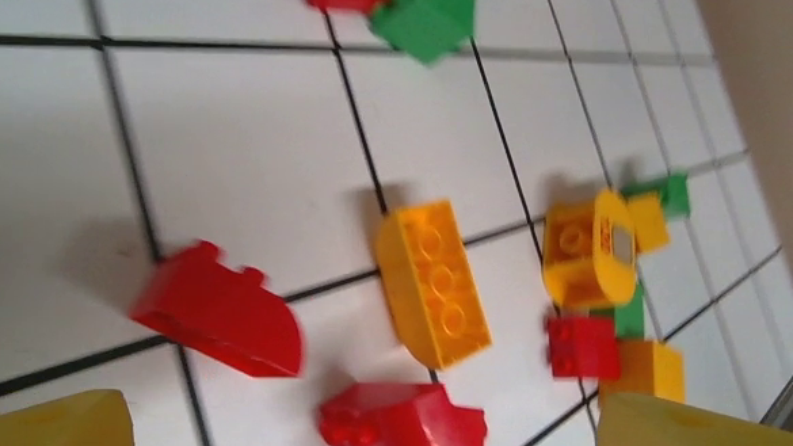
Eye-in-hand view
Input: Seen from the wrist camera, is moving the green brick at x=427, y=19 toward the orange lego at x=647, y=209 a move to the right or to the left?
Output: Right
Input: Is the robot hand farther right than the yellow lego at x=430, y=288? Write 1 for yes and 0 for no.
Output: 0
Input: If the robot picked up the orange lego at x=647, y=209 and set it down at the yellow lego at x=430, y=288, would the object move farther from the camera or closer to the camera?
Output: Closer
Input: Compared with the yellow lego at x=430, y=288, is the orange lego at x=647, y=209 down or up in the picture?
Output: Up
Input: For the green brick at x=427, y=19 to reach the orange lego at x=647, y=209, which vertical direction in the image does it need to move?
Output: Down
